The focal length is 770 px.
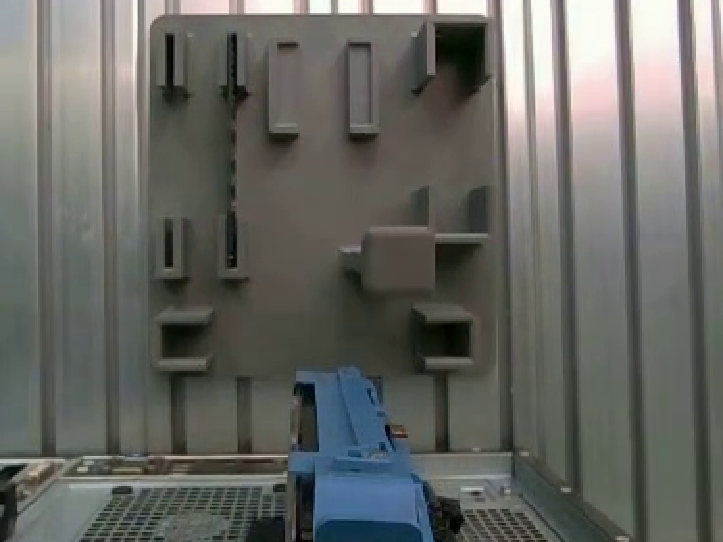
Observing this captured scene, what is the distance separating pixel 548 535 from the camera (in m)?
0.35

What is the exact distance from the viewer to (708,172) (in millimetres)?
480

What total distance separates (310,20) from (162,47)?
0.294ft

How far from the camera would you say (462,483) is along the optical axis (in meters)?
0.44

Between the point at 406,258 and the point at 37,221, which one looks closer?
the point at 406,258

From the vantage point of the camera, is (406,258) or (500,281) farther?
(500,281)

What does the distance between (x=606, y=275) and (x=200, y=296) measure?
24.5cm

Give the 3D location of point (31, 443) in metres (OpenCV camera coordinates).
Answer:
(-0.196, 0.102, 0.443)

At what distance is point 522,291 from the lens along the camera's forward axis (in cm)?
47.2

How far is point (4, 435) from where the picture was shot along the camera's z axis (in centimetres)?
44.2

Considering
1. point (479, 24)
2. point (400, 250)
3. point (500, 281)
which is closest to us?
point (400, 250)

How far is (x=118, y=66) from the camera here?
44.7cm

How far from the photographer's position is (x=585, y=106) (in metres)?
0.47

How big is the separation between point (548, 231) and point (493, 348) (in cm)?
7.9

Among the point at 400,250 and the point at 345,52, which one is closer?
the point at 400,250

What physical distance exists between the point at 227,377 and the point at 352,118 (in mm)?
170

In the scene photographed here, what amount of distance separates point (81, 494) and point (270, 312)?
0.14m

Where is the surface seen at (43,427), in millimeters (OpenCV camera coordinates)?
(-190, 94, 445)

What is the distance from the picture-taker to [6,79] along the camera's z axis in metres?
0.44

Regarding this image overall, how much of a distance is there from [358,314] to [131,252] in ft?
0.46

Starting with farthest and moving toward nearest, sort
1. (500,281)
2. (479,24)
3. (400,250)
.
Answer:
(500,281) → (479,24) → (400,250)

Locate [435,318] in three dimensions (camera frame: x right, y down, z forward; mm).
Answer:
(40, 25, 425)

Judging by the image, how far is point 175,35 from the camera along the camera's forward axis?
42.4cm
